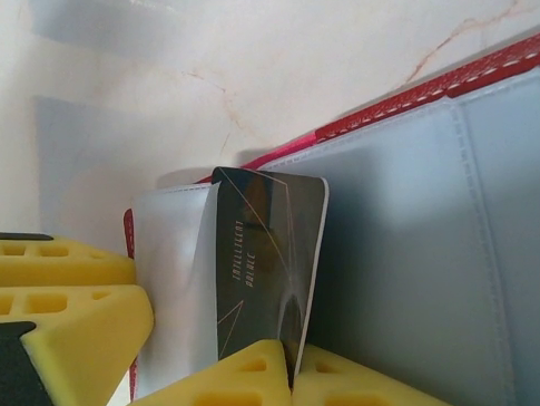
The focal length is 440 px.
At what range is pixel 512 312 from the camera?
2.61 inches

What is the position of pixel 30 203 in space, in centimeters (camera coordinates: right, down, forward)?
(-15.2, 0.0, 28.3)

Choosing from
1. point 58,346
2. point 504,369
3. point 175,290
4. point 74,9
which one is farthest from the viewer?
point 74,9

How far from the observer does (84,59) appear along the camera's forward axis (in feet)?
0.695

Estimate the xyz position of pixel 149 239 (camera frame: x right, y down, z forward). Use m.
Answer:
(-0.039, 0.012, 0.143)

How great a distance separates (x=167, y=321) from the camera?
13.4 cm

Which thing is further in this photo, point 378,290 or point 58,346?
point 58,346

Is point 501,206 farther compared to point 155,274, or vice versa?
point 155,274

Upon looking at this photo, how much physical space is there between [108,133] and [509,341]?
0.171 meters

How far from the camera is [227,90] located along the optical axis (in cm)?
12.8

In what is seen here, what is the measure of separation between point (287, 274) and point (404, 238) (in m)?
0.024

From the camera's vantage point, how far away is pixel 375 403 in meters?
0.069

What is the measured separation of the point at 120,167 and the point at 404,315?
138 mm

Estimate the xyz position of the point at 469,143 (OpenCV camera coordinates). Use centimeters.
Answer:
(3.4, -1.0, 7.2)

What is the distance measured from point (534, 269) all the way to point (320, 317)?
4.5 cm

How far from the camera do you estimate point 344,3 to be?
9.6 cm

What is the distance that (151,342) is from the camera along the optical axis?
14.4 centimetres

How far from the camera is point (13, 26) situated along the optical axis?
0.313 metres

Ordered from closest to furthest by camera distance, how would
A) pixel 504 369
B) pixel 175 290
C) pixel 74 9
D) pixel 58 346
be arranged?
pixel 504 369
pixel 58 346
pixel 175 290
pixel 74 9

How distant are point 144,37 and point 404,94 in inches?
4.64

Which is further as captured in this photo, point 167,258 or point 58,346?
point 167,258

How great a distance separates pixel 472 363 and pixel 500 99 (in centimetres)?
4.3

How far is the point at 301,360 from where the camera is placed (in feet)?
0.261
